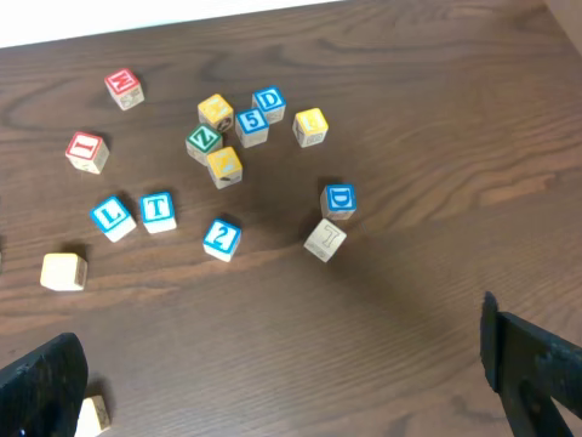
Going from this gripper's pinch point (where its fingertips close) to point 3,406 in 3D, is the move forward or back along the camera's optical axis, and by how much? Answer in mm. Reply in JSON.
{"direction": "back", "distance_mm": 31}

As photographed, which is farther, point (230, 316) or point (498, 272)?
point (498, 272)

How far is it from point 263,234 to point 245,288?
0.202 ft

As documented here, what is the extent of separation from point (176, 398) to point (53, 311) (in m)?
0.147

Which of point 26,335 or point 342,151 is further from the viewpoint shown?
point 342,151

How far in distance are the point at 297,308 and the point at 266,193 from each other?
133 millimetres

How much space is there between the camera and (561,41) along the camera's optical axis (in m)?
0.617

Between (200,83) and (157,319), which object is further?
(200,83)

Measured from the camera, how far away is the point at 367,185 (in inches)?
18.66

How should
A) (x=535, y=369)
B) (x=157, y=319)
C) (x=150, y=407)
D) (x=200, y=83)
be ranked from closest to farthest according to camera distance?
1. (x=535, y=369)
2. (x=150, y=407)
3. (x=157, y=319)
4. (x=200, y=83)

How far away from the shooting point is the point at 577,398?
0.069m

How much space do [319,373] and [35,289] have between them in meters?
0.293

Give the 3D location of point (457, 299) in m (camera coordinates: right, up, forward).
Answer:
(0.183, -0.088, 0.439)

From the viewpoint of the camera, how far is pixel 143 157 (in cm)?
44.4

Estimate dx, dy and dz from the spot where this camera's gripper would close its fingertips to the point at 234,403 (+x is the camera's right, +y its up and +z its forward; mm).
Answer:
(-49, -141, 275)

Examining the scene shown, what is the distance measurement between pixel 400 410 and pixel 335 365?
7.6 cm

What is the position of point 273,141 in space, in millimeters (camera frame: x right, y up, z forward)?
(-22, 93, 476)

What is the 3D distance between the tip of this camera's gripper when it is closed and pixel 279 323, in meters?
0.316

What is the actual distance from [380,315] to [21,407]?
38.5 cm

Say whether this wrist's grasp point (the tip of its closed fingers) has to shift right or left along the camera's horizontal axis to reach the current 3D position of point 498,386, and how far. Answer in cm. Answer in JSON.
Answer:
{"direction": "right", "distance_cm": 5.1}

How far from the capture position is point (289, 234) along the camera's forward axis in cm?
43.7

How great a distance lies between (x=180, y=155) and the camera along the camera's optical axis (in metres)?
0.451

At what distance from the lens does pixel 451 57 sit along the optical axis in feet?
1.868

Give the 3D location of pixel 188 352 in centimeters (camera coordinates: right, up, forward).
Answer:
(-10.0, -13.0, 38.0)

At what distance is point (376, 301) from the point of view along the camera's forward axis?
42.5 cm

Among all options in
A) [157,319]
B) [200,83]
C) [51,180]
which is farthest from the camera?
[200,83]

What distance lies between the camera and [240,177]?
442 millimetres
